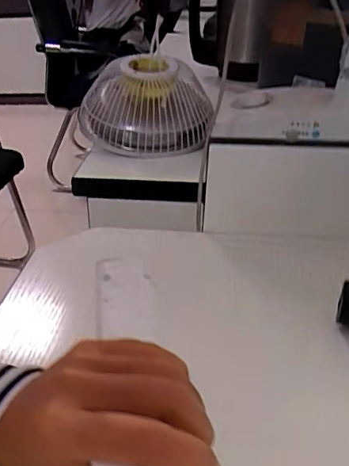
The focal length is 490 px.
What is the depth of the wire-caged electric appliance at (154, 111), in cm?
68.2
